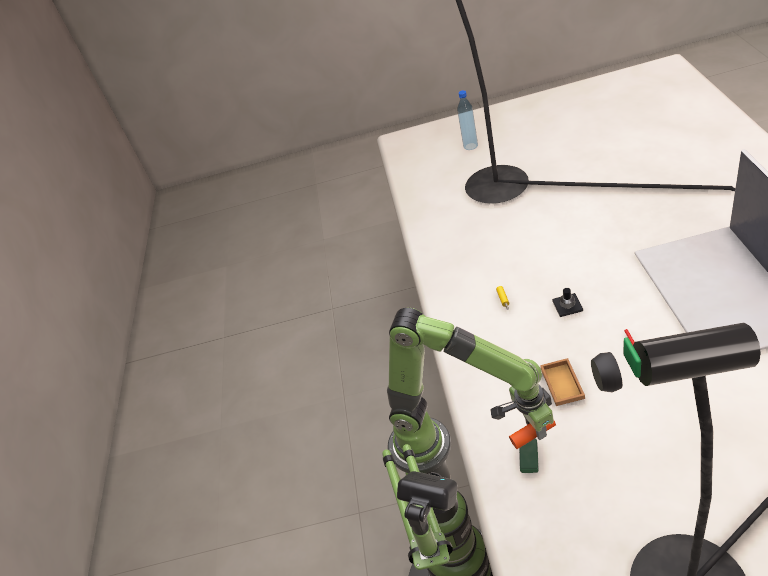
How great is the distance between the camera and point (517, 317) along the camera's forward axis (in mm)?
2329

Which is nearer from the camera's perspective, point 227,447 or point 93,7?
point 227,447

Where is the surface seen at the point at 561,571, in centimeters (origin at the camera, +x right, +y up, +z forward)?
(43.5, -69.4, 170.7)

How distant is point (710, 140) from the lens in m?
2.773

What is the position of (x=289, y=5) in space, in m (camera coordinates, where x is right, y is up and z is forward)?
(-0.574, 1.716, 4.237)

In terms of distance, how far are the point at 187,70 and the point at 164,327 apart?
1.685 meters

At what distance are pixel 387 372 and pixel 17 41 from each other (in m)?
2.465

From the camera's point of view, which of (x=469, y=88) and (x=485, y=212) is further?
(x=469, y=88)

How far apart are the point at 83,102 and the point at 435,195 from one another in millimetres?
2404

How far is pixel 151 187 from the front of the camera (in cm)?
487.4

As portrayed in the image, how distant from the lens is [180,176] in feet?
16.089

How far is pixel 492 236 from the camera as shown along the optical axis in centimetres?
264.9

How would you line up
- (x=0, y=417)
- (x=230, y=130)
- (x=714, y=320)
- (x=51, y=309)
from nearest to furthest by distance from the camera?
(x=714, y=320)
(x=0, y=417)
(x=51, y=309)
(x=230, y=130)

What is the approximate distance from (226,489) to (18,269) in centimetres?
128.4

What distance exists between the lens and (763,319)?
6.855 ft

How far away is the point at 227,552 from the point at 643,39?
411.1 centimetres

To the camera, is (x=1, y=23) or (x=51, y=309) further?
(x=1, y=23)

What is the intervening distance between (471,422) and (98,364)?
214.2 cm

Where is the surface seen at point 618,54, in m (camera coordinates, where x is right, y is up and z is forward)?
(1.603, 1.596, 4.766)

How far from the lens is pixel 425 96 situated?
476.7cm

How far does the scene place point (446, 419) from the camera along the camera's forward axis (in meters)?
3.020

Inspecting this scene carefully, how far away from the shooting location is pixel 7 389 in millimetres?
2654

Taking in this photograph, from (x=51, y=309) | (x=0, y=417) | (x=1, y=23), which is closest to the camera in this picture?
(x=0, y=417)
